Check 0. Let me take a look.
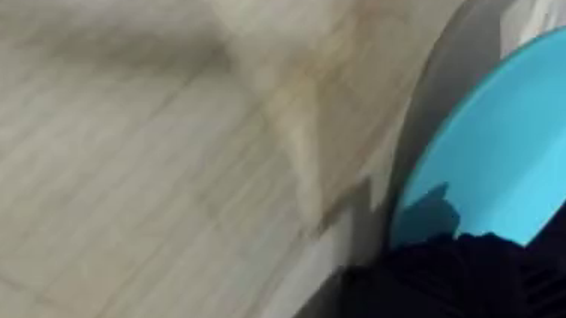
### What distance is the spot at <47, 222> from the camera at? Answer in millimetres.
70 mm

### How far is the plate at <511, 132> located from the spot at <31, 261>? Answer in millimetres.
160 mm

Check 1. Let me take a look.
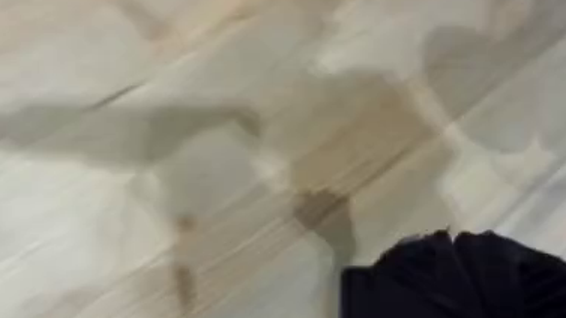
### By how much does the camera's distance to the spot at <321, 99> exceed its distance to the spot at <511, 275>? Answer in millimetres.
217 mm

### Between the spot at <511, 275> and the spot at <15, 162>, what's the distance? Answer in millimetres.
268 mm

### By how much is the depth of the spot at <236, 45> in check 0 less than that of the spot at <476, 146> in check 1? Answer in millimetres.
321 mm

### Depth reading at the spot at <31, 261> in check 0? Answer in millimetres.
70 mm

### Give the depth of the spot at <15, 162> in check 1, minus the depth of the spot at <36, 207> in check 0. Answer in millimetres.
246 mm

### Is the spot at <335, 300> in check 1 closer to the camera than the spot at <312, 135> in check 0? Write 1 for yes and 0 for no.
0

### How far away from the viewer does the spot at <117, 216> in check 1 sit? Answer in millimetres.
328 mm

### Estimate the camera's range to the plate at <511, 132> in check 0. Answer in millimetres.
185 mm

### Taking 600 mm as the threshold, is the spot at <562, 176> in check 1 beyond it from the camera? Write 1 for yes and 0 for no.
0

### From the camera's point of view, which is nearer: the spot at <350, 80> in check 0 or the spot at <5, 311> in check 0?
The spot at <5, 311> in check 0

